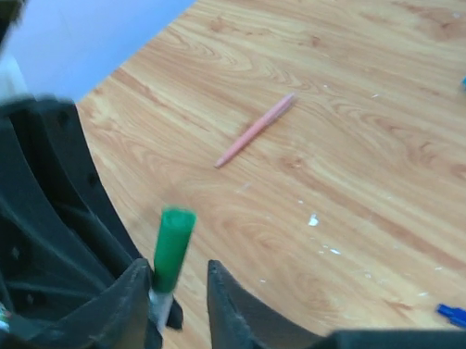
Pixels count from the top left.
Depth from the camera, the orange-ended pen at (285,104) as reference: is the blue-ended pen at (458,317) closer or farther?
closer
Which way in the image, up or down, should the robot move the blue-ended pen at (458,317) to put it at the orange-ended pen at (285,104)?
up
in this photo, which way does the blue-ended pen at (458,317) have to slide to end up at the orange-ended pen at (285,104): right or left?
left
